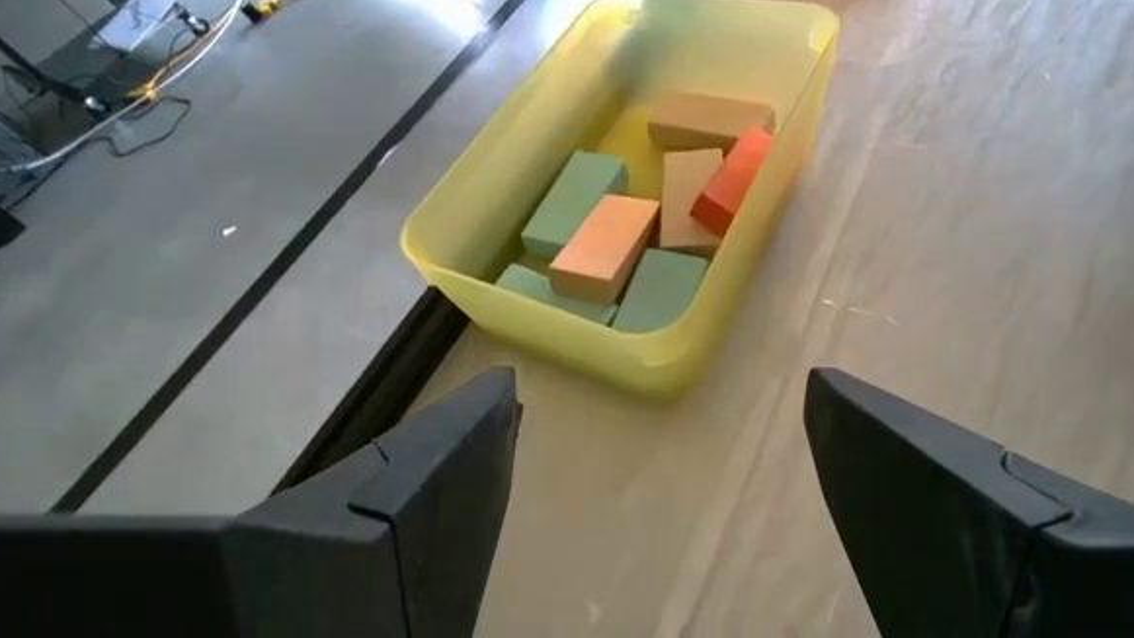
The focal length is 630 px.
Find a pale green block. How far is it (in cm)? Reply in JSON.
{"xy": [594, 172], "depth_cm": 32.2}
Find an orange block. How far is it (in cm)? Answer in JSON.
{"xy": [594, 264], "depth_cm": 27.1}
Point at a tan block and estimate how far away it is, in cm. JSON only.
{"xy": [689, 166], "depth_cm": 30.7}
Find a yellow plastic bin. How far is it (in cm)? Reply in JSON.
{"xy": [654, 41], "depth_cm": 33.0}
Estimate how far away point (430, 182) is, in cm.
173.0
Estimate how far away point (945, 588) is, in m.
0.069
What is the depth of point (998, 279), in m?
0.255
